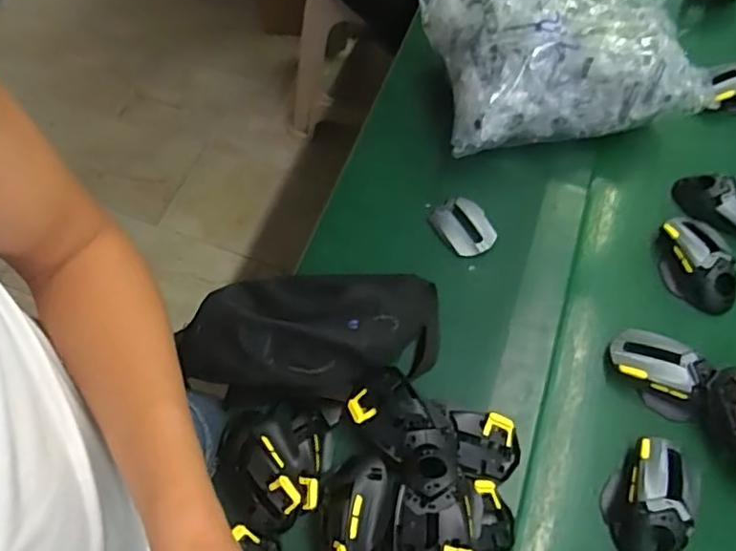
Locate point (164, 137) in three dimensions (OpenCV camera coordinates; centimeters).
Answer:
(-58.7, -39.9, 169.7)

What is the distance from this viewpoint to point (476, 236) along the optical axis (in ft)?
2.372

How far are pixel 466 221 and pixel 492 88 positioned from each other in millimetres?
156

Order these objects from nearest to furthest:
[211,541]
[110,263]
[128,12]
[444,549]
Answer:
[211,541], [110,263], [444,549], [128,12]

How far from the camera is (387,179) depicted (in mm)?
787

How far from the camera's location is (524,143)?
0.791 metres

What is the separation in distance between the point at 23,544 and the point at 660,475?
528 mm

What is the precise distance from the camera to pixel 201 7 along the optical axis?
6.253 feet

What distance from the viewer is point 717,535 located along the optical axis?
598mm

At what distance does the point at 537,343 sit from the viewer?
2.186 ft

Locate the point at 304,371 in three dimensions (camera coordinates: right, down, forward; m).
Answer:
(-0.065, 0.097, 0.602)

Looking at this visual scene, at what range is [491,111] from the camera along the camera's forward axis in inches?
28.45

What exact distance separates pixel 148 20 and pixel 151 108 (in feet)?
1.142

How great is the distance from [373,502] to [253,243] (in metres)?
1.109

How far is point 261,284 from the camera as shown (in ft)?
2.202

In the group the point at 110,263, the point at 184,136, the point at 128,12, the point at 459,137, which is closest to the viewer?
the point at 110,263

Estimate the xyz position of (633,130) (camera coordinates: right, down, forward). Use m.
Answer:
(0.335, -0.185, 0.810)

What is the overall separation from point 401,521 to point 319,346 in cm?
18.2

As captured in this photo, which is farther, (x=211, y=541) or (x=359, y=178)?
(x=359, y=178)

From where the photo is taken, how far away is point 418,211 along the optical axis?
29.95 inches

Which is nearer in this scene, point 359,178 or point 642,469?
point 642,469

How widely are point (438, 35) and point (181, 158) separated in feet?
3.452

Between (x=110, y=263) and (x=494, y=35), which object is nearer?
(x=110, y=263)
